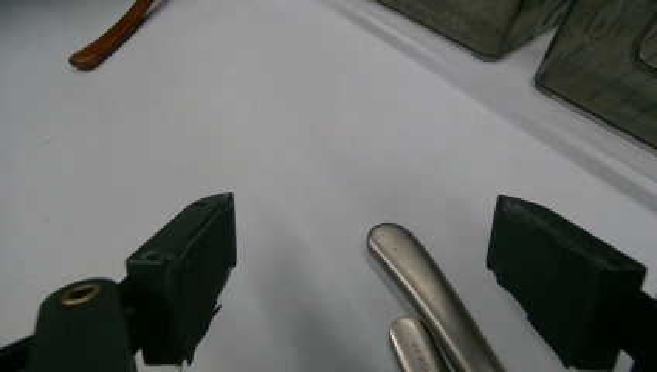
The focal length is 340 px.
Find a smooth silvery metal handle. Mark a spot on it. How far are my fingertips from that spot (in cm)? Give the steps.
Where the fingertips would meet: pixel (354, 205), depth ≈ 11.2 cm
Smooth silvery metal handle: pixel (400, 253), depth ≈ 12.6 cm
Forward = object depth - fingertip depth = 12.6 - 11.2 = 1.4 cm
Right of the fingertips ≈ 1.8 cm
Down from the fingertips ≈ 1.9 cm
Total distance = sqrt(forward^2 + right^2 + down^2) = sqrt(1.4^2 + 1.8^2 + 1.9^2) = 3.0 cm
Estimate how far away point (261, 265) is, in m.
0.131
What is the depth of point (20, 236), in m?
0.147
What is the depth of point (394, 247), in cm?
12.7
